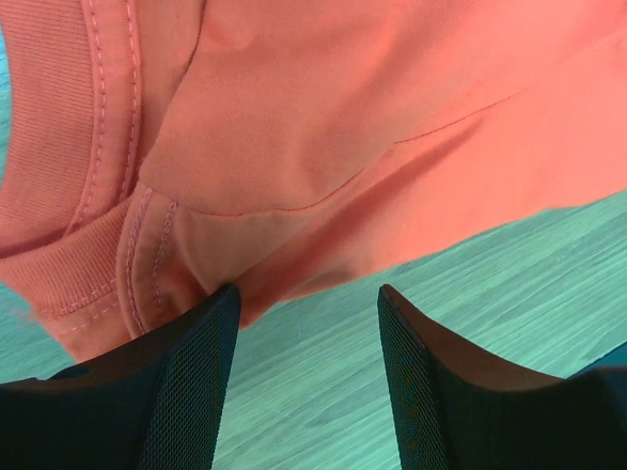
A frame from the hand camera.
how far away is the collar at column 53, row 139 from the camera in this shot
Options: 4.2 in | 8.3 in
4.2 in
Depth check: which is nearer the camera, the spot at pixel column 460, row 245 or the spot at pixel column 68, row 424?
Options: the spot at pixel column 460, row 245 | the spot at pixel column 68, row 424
the spot at pixel column 68, row 424
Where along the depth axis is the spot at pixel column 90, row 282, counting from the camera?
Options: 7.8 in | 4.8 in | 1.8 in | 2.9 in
4.8 in
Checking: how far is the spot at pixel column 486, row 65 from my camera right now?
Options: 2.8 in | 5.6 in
5.6 in
